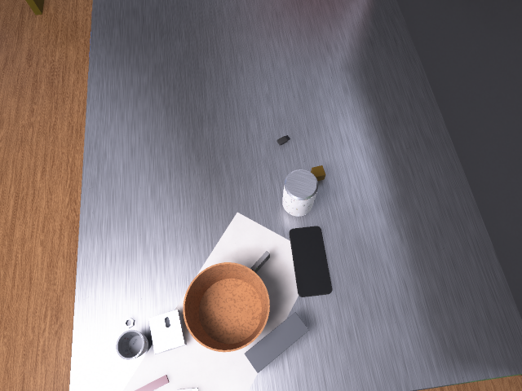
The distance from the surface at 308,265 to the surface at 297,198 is 160 millimeters.
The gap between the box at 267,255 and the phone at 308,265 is 52 millimeters.
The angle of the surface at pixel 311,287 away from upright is 90°.
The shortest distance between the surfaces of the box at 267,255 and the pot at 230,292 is 17 millimeters.
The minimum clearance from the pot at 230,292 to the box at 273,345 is 11 millimeters.
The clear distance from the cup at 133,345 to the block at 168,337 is 10 millimeters.
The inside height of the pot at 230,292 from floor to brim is 86 millimeters.
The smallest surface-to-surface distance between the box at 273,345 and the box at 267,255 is 120 millimeters.
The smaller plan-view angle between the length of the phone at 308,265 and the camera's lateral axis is 84°.
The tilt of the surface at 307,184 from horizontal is 0°.
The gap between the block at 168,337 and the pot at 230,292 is 32 millimeters.
